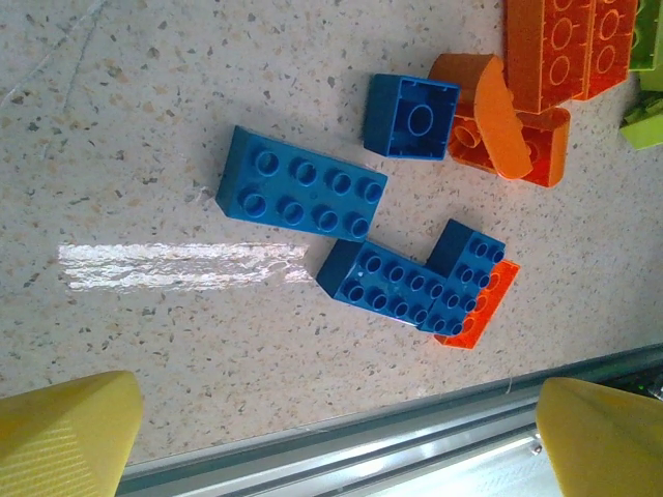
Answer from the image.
the square lime green brick @ (643, 123) up/down offset (gripper frame) (inches; use signs: + is down) = -1.1
the small blue brick @ (367, 276) distance from fingertips (inches) = 4.0
forward fingertip travel left to the square lime green brick @ (643, 123) (inches) = 7.6
the square lime green brick @ (643, 123) left/right from fingers (inches; count left as positive) = -7.5
